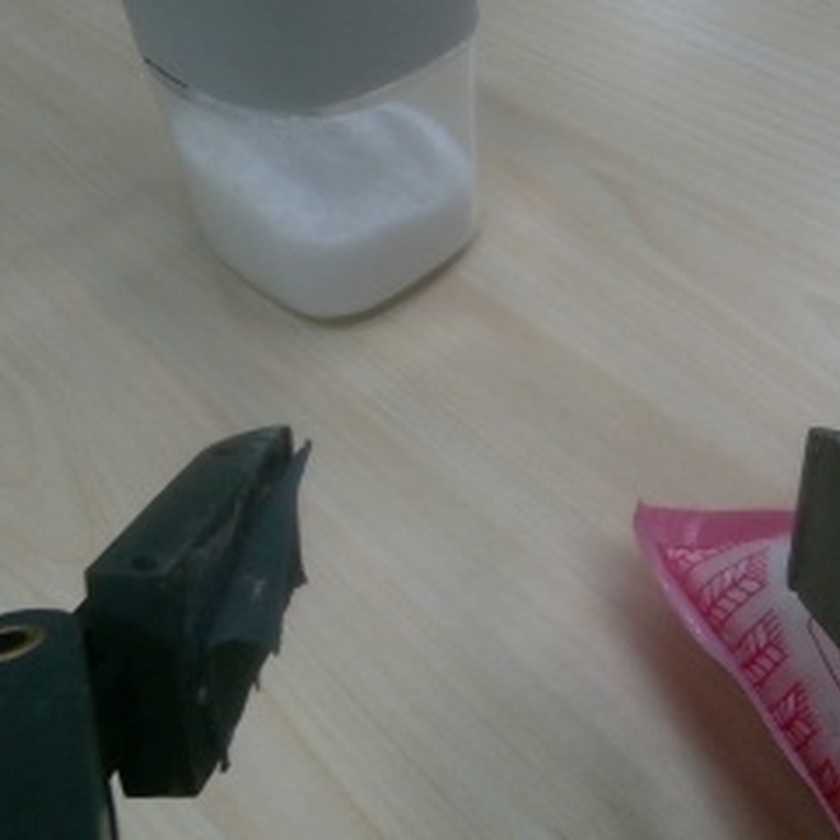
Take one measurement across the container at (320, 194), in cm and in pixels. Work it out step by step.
Real size ≈ 7.9 cm
Edge pixels: (180, 159), (474, 159)
Size in the image = 474 − 180 = 294 px
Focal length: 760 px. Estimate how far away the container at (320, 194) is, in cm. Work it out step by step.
Depth = focal length × real size / size in the image = 760 × 7.9 / 294 = 20.4 cm
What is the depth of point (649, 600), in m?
0.168
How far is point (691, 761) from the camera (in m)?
0.148
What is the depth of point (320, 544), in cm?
17.8
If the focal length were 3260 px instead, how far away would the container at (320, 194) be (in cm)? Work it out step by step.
Depth = focal length × real size / size in the image = 3260 × 7.9 / 294 = 87.6 cm
